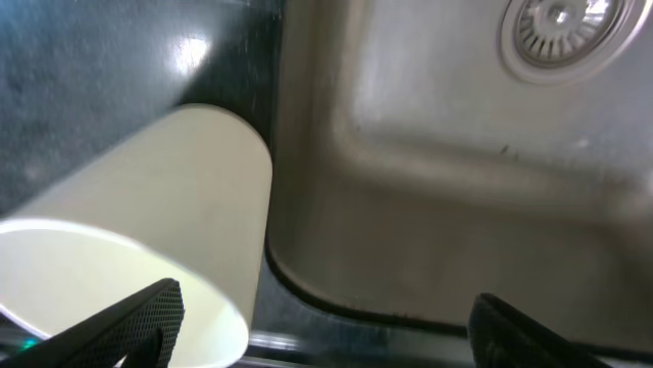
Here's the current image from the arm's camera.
Relative to the jaws and in their own frame, the white cup is 0.044 m left, 0.029 m up and 0.002 m forward.
Centering the tool tip on the drain seen at <565, 36> calls for a sideways translation of 0.207 m right.
To point right at the drain seen at <565, 36>, the image-frame shift for the gripper is up.
Depth-wise, along the approach, the drain seen at <565, 36> lies in front of the fingers by 0.254 m.
